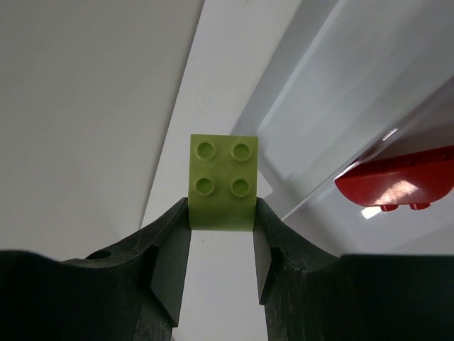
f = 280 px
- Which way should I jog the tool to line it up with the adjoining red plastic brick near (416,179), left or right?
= right
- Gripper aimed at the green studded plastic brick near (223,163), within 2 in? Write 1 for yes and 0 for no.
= 1
